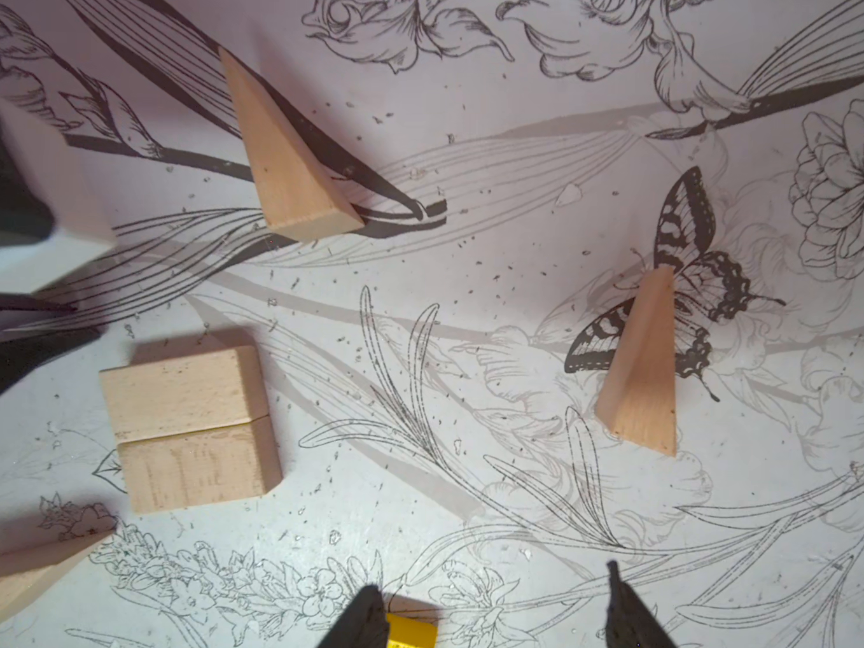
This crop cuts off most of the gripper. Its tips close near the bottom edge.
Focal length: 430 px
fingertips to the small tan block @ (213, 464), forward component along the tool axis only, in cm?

About 7.9 cm.

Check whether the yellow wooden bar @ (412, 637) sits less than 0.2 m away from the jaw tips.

Yes.

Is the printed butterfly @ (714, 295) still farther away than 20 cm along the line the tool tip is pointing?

No.

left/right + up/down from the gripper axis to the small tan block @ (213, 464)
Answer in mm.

Left: 119 mm, then down: 26 mm.

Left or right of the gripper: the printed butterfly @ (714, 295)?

Right.

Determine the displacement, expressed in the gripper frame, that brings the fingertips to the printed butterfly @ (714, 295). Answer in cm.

Right: 9.0 cm, then up: 3.2 cm, then forward: 11.2 cm.

